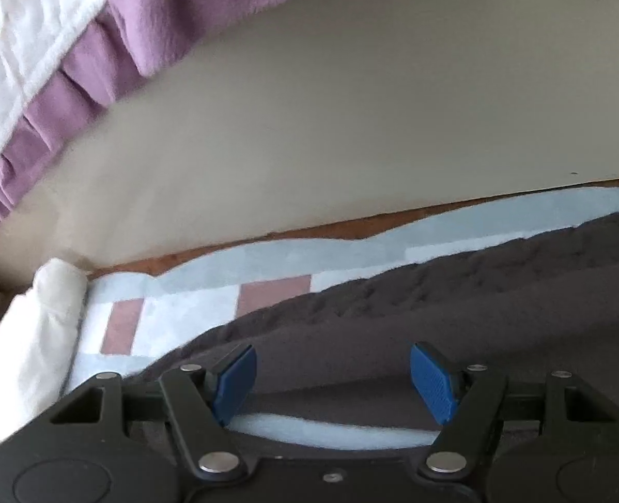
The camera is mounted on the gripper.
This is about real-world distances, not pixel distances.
Euclidean distance the spot at pixel (128, 211) to the spot at pixel (499, 69)	31 cm
straight-line distance the spot at pixel (416, 28) to the spot at pixel (457, 204)	14 cm
the spot at pixel (416, 28) distance from lens	14 cm
